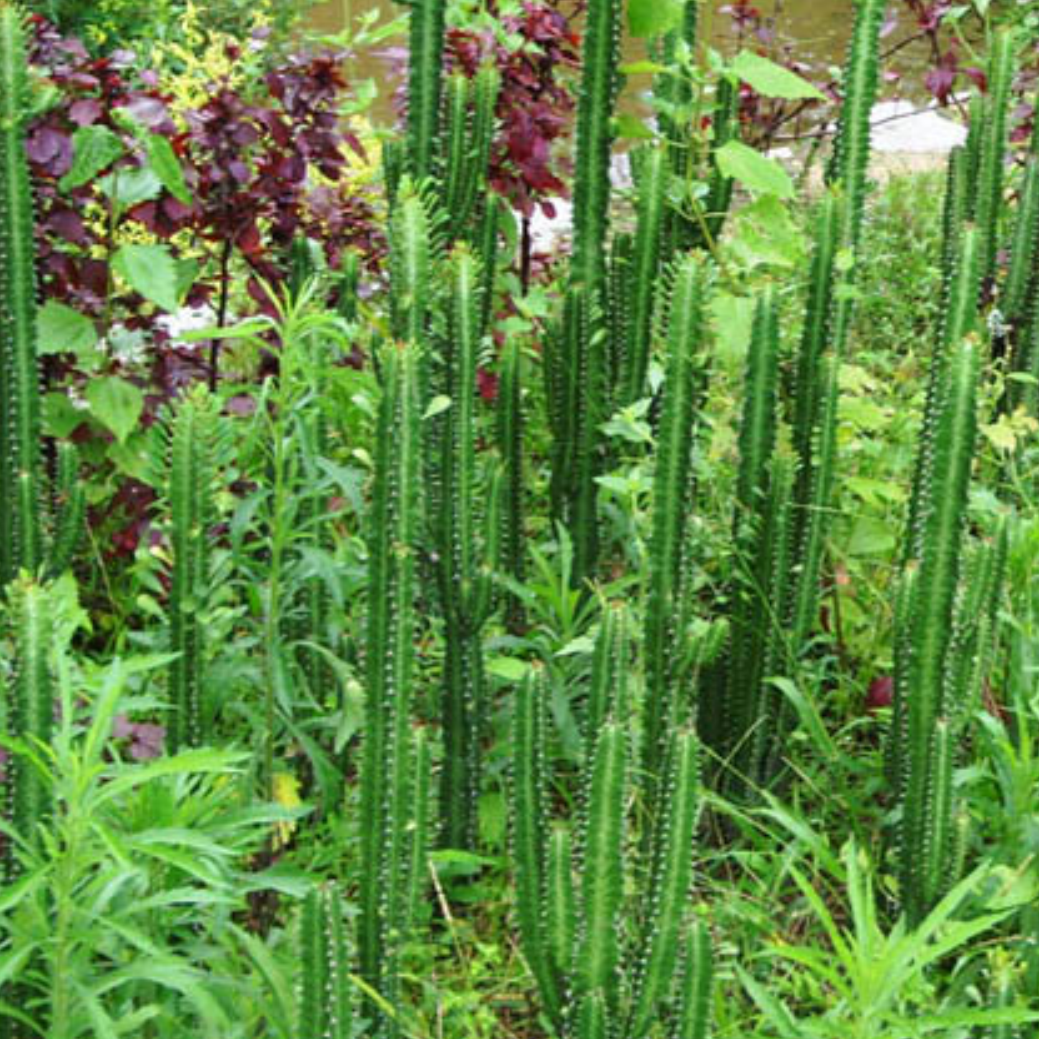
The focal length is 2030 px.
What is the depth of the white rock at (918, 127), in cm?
685.2
